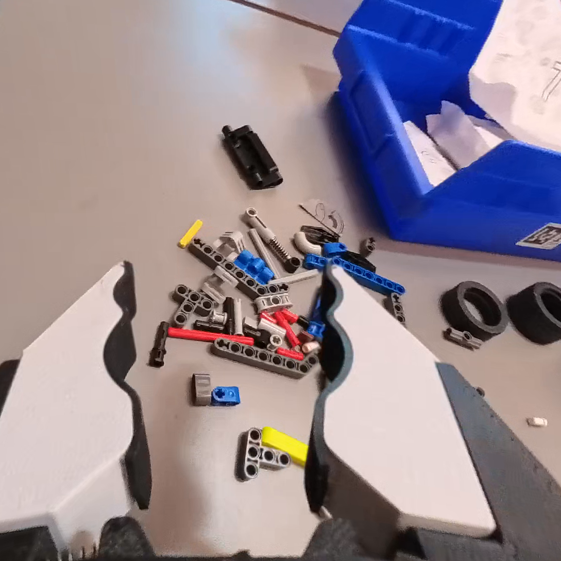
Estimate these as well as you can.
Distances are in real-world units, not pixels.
The segment joining the spot at (355, 458) and the spot at (34, 385) has a length of 6 centimetres.
Along the camera's viewing axis, the spot at (355, 458) is 7 centimetres out.
The range from the camera to the spot at (34, 385) is 8 centimetres.
The distance from the camera to the spot at (58, 378) is 8 centimetres.
The range from the camera to the spot at (433, 314) is 31 centimetres.
Weighing the spot at (455, 378) against the spot at (324, 59) for camera distance, the nearer is the spot at (455, 378).
The spot at (71, 207) lies at roughly 23 centimetres from the camera.
